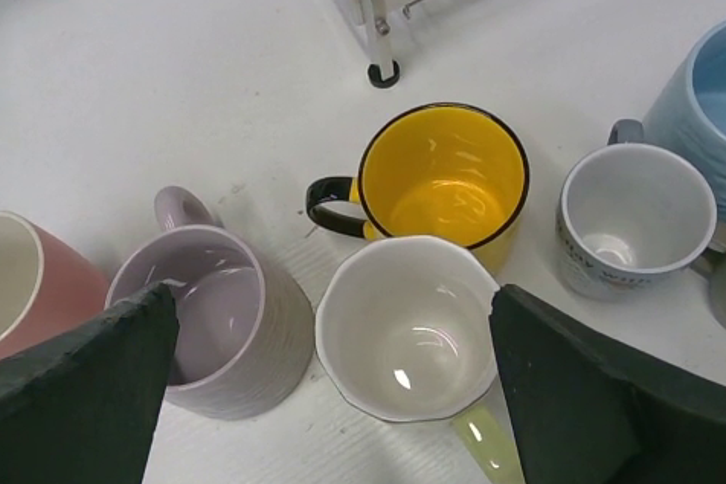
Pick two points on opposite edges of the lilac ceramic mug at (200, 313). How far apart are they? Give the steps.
True size ≈ 12.0 cm
Opposite edges: (132, 256), (291, 389)
Size in pixels = √((291 − 132)² + (389 − 256)²) = 207 px
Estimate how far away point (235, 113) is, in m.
0.455
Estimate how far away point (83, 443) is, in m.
0.096
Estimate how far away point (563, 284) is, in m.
0.359
